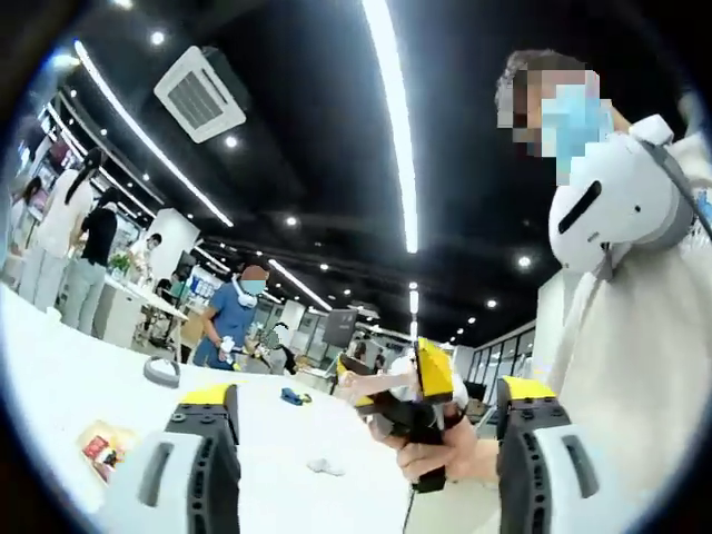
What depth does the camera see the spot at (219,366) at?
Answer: approx. 1.30 metres
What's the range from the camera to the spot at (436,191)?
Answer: approx. 2.17 metres
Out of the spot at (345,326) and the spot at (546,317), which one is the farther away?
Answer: the spot at (546,317)
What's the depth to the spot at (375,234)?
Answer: approx. 3.22 metres
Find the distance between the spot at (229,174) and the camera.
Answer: approx. 2.66 metres
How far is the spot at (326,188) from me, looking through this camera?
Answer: approx. 2.60 metres
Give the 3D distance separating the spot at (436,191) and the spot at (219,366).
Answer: approx. 2.40 metres
